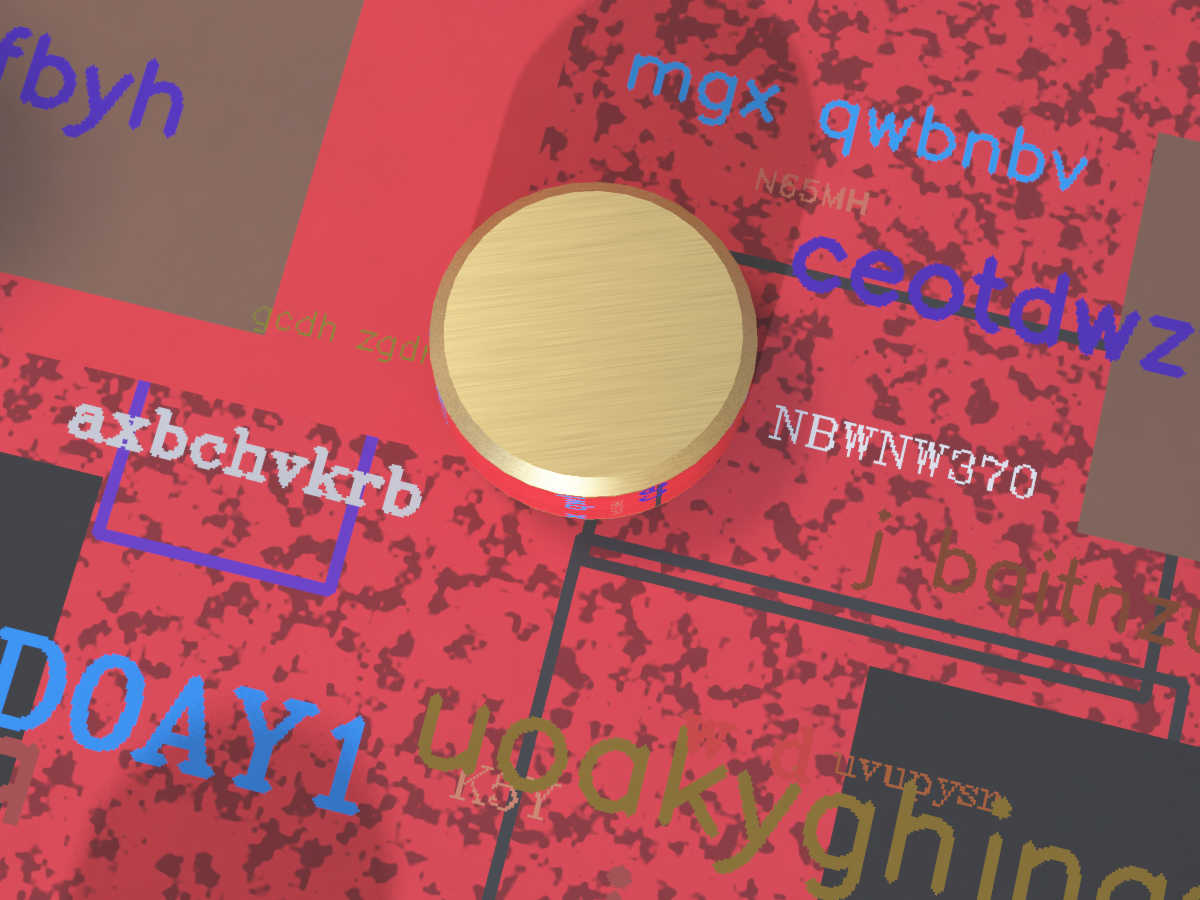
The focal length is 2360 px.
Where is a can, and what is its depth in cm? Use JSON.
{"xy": [593, 349], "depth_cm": 60.5}
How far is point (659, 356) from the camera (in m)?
0.60
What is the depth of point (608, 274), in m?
0.61
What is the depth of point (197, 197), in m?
0.65
